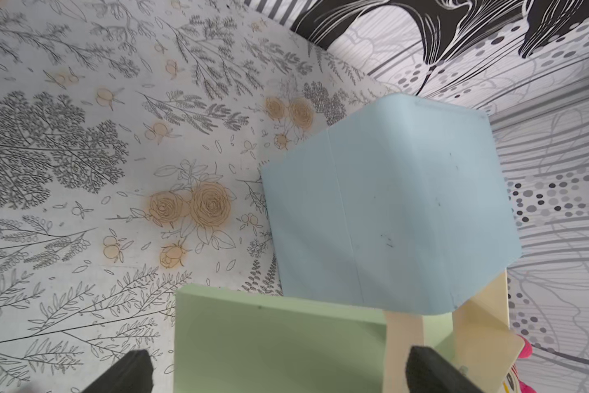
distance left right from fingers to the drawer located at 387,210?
7.1 cm to the right
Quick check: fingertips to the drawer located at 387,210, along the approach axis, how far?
9.2 cm
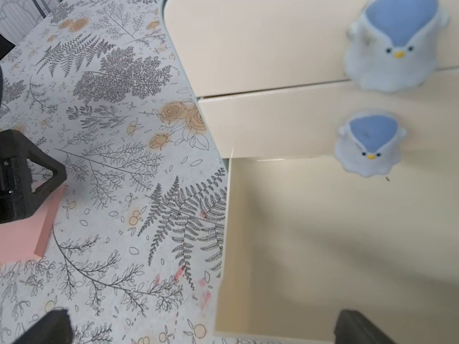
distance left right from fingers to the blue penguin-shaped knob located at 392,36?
5.8 cm to the right
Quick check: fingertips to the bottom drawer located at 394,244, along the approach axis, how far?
8.3 cm
